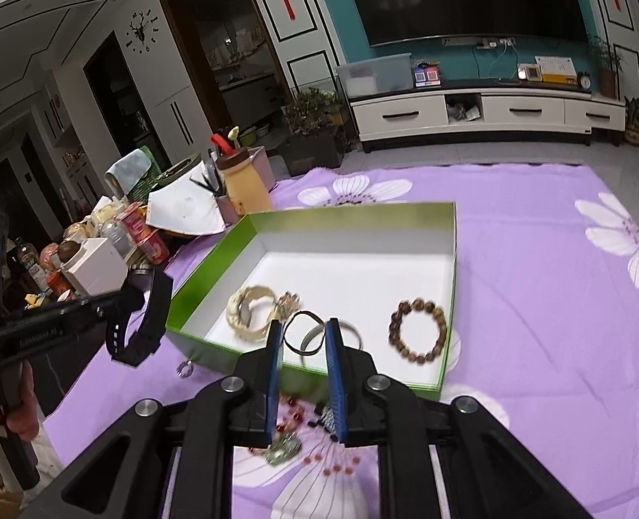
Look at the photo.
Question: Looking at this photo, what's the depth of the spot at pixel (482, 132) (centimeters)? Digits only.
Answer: 151.8

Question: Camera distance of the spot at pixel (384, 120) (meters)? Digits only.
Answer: 1.677

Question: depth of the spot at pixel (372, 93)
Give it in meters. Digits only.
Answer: 1.604

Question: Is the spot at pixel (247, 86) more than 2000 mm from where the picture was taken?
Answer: yes

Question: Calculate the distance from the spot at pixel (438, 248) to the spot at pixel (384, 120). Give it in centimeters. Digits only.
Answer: 164.2

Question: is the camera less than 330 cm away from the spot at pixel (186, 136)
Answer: yes

